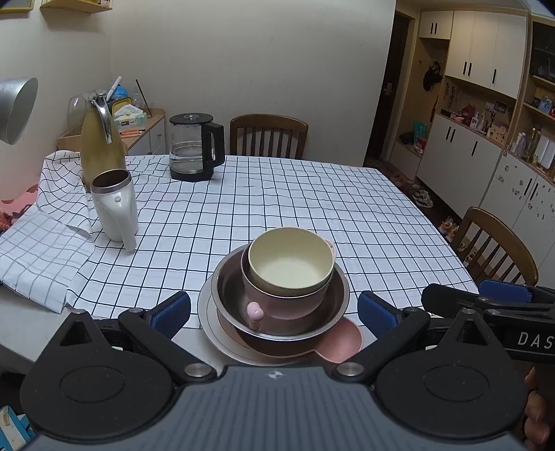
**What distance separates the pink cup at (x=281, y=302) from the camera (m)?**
From the lens, the pink cup at (x=281, y=302) is about 0.298 m away.

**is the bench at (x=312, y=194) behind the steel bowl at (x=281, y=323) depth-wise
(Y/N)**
Y

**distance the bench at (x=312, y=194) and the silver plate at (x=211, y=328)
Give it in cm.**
The bench at (x=312, y=194) and the silver plate at (x=211, y=328) are 50.1 cm apart.

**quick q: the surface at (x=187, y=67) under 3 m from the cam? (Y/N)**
Y

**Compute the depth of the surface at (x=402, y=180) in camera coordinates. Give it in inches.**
From where the picture was taken, the surface at (x=402, y=180) is about 107.6 in away.

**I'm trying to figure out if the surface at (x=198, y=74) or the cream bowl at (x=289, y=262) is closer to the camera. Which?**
The surface at (x=198, y=74) and the cream bowl at (x=289, y=262) differ in depth, and the closer of them is the cream bowl at (x=289, y=262).

